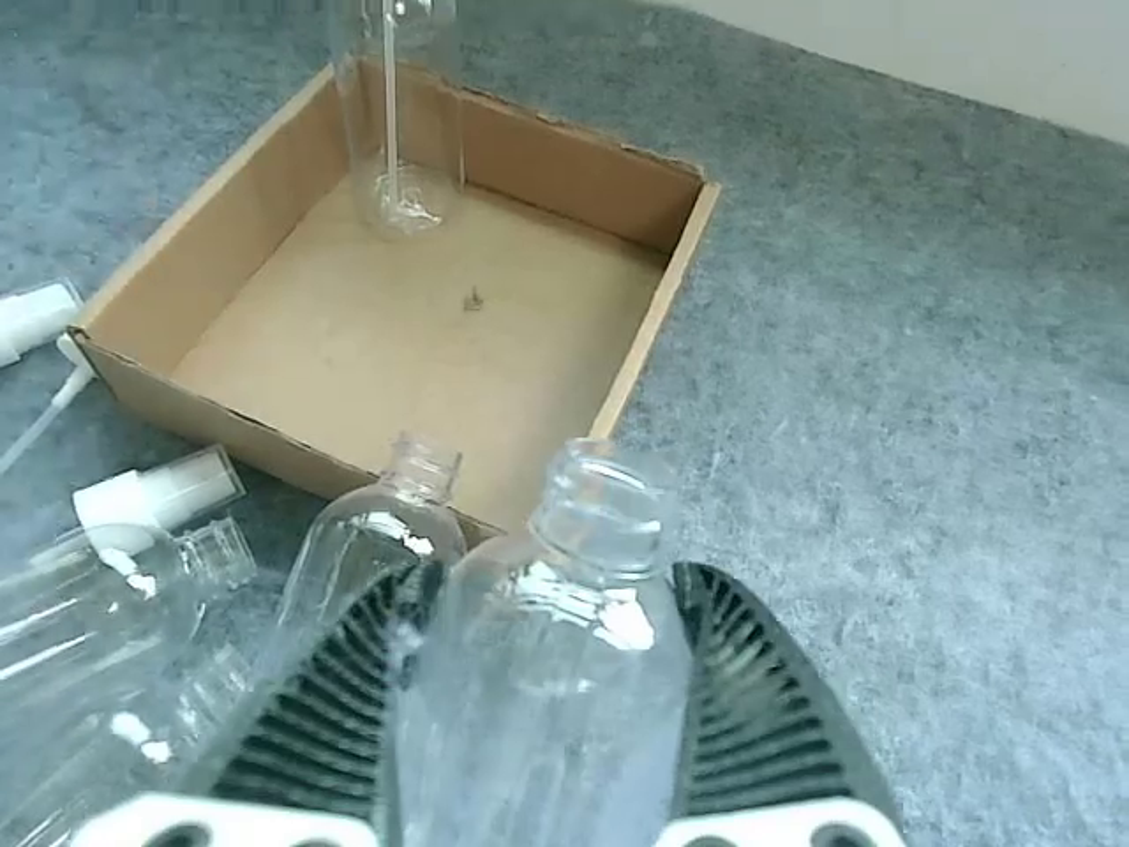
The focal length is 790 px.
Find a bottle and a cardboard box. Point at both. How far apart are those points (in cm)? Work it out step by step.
Bottle: pixel (394, 44), depth ≈ 24.9 cm
Cardboard box: pixel (284, 336), depth ≈ 28.0 cm
Difference in the image plane ≈ 9.9 cm
Depth difference = 28.0 − 24.9 = 3.1 cm
Straight-line distance = √(difference in the image plane² + depth difference²) = √(9.9² + 3.1²) = 10.4 cm
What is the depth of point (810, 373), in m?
0.299
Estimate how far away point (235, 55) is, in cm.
35.9
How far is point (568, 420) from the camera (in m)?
0.275
